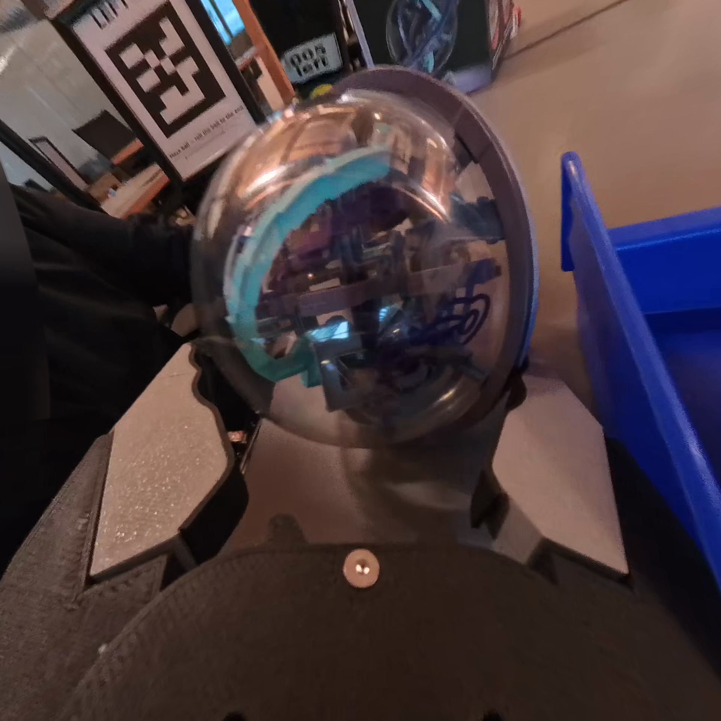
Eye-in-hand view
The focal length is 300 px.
dist the point at (499,27) to the point at (423,225)?
A) 366 mm B) 556 mm
B

dist the point at (108,695) to the point at (498,16)?
A) 671 mm B) 1197 mm
A

dist the point at (374,460) to the point at (481,105)?
A) 262 mm B) 479 mm C) 78 mm D) 143 mm
B

If I'm looking through this camera, how far away is the point at (374,460)?
A) 190 mm B) 332 mm C) 62 mm D) 108 mm
A

Would you say the point at (425,196) lies more than 70 mm from where the camera is?
A) No B) Yes
B

